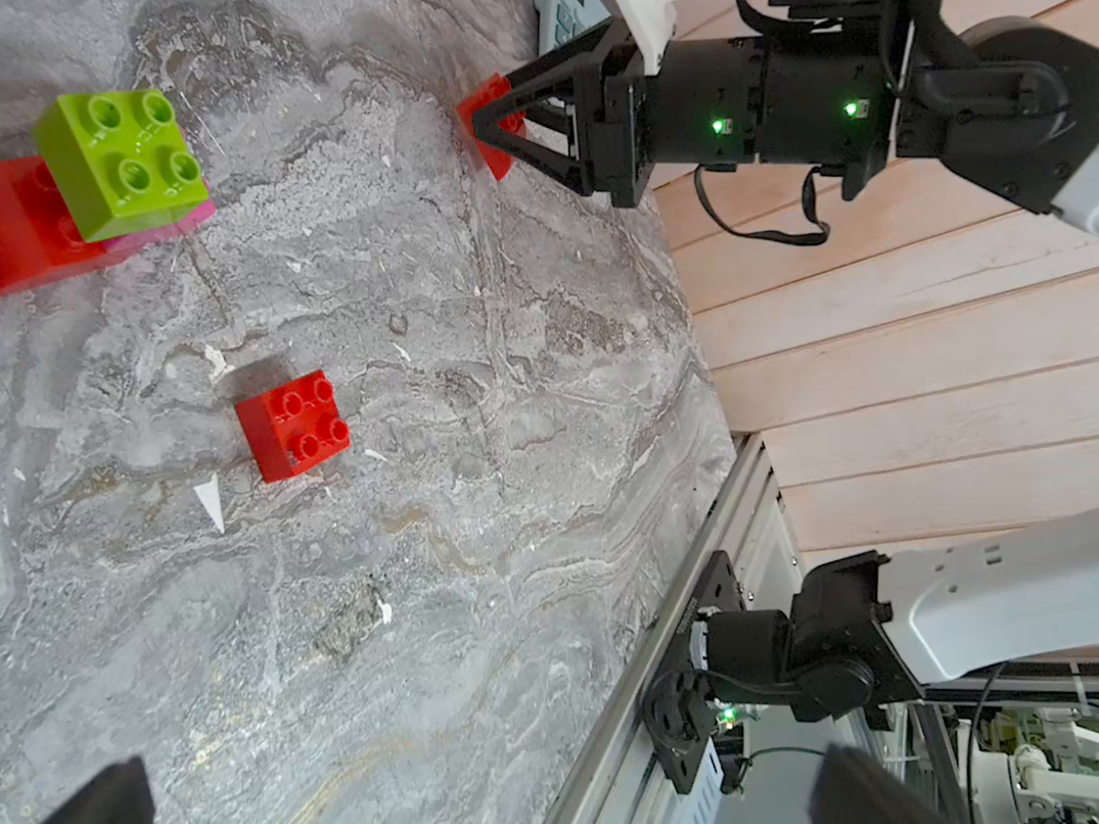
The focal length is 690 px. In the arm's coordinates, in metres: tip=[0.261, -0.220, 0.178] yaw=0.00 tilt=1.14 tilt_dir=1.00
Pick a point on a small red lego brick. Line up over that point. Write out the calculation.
Small red lego brick: at (1, 207)
Going straight down, the gripper lands at: (44, 745)
Offset right in the picture ≈ -0.049 m
Offset up in the picture ≈ 0.133 m
Picture right, in the arm's axes = (cos(yaw), sin(yaw)) = (cos(0.00), sin(0.00)) = (1.000, 0.000)
Picture up, in the arm's axes = (-sin(yaw), cos(yaw)) = (0.000, 1.000)
Move = offset right × picture right + offset up × picture up = -0.049 × (1.000, 0.000) + 0.133 × (0.000, 1.000) = (-0.049, 0.133) m
New position = tip + move = (0.261, -0.220) + (-0.049, 0.133) = (0.212, -0.087) m
Distance to move = √((-0.049)² + 0.133²) = 0.142 m
Lined up to begin with (within 0.02 m)? 0.142 ≥ 0.02, so no
